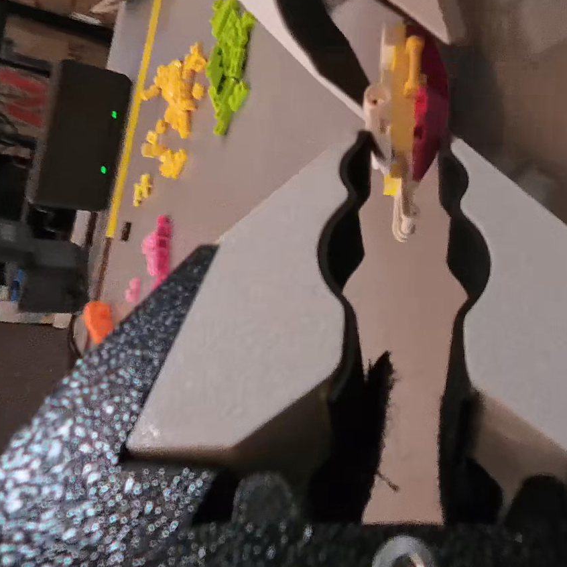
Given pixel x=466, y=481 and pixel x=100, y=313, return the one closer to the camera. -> pixel x=466, y=481
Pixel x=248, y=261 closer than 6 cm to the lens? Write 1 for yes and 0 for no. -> 0
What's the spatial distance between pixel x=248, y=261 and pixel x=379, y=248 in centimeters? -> 9.5 cm
